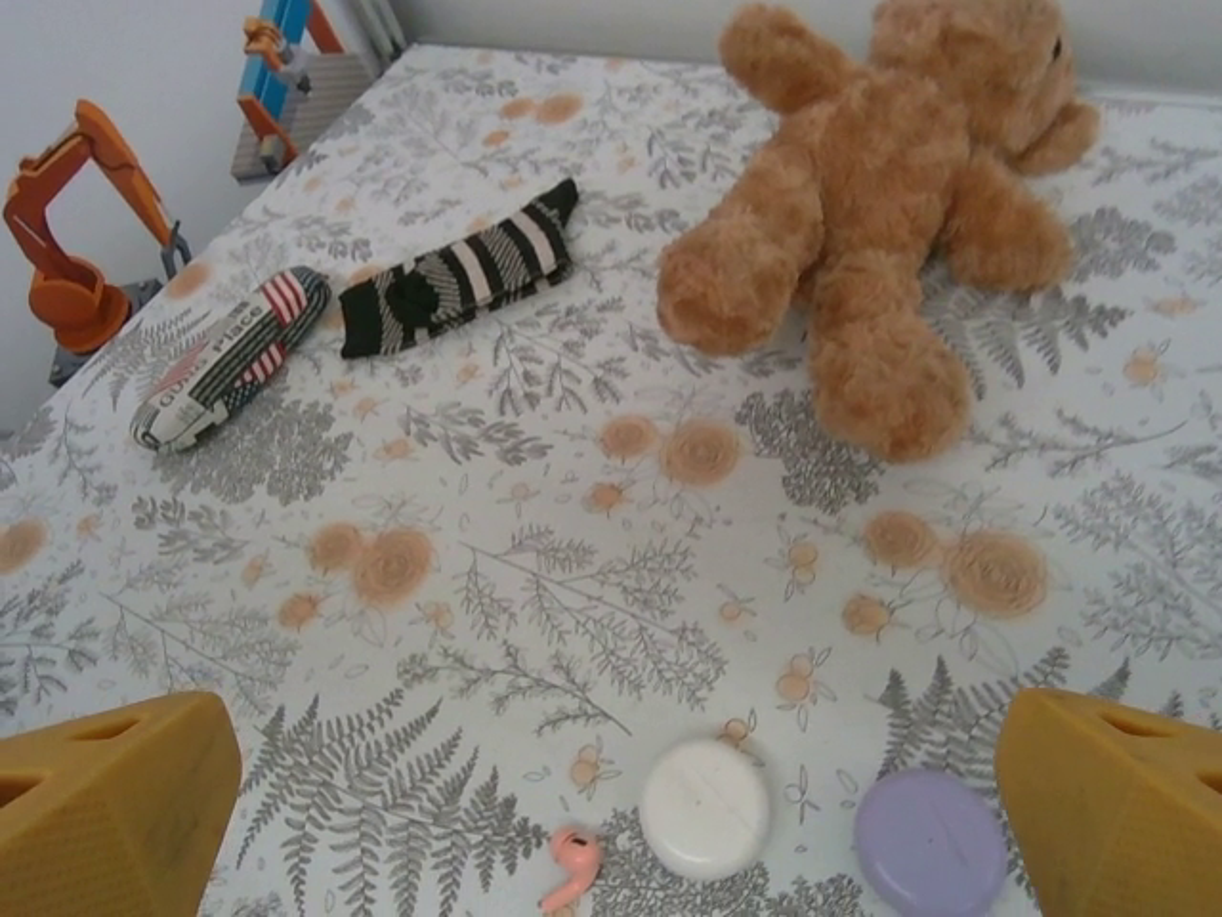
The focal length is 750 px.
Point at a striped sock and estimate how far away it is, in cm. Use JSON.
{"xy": [409, 304], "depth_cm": 49.7}
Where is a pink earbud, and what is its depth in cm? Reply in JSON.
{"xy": [575, 849], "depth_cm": 29.0}
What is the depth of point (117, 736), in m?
0.08
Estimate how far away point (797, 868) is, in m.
0.28
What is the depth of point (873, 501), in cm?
35.1
